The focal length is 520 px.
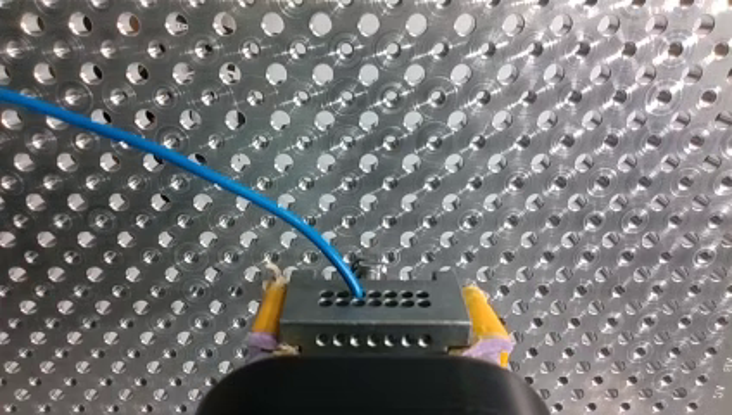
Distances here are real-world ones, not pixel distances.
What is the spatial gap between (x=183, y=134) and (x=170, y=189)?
2.8 cm

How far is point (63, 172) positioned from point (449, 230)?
0.596 feet

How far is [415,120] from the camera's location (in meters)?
0.231

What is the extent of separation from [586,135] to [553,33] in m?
0.049

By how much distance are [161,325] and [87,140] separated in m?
0.099

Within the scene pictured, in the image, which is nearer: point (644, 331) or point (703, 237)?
point (703, 237)

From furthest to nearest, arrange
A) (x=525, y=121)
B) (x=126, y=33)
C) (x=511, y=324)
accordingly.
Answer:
(x=511, y=324), (x=525, y=121), (x=126, y=33)

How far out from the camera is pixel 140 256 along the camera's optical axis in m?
0.254

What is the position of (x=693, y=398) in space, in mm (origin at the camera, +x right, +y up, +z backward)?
(192, -104, -308)

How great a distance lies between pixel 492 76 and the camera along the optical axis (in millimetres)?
224

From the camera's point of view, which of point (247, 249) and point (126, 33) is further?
point (247, 249)

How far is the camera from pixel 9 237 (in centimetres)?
25.0

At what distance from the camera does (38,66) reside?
0.218 meters

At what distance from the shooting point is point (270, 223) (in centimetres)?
25.1

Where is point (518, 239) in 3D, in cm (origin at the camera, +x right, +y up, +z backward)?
(7.6, -0.9, -26.2)

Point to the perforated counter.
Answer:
(560, 130)

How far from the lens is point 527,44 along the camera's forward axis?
0.219m

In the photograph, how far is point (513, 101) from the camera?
230 millimetres

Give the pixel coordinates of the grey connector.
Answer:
(380, 301)
